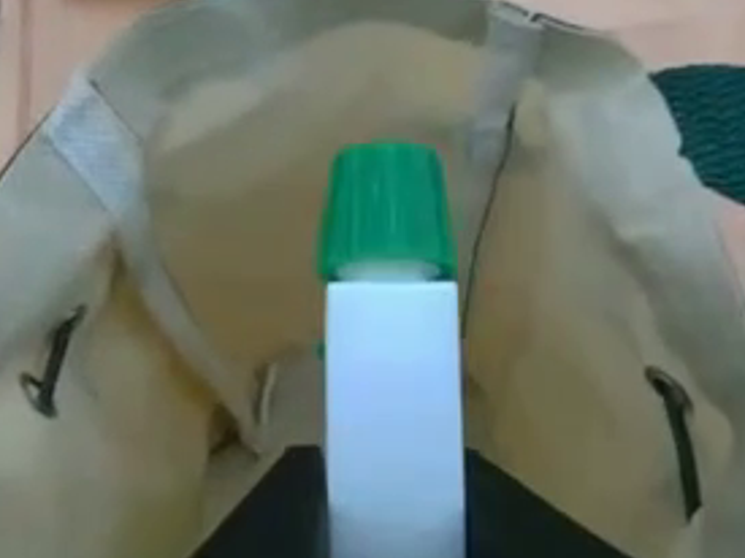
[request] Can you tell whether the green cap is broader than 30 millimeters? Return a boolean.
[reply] False
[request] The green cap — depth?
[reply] Roughly 96 millimeters.
